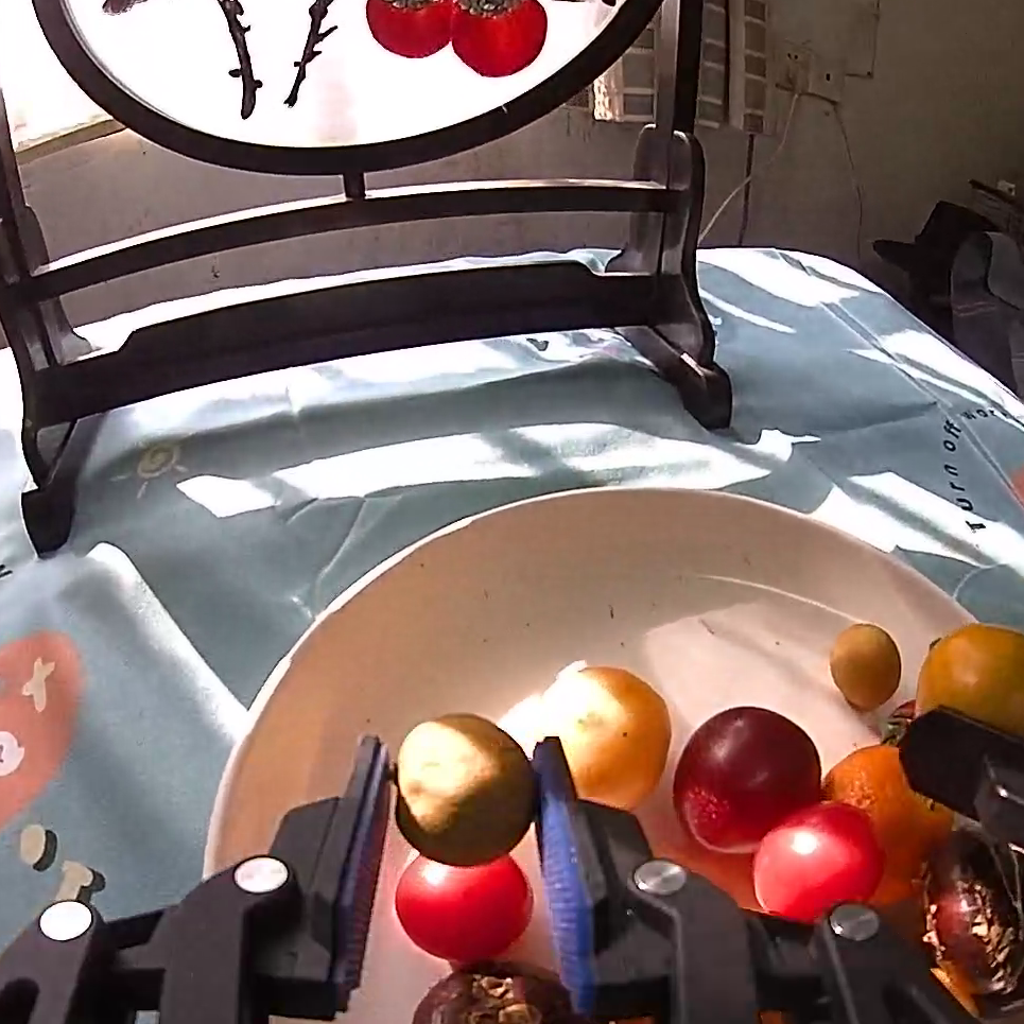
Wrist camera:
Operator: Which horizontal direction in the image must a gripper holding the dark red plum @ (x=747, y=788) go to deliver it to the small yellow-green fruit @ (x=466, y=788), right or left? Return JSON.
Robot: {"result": "left"}
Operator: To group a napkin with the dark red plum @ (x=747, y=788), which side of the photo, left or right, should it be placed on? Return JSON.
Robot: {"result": "right"}
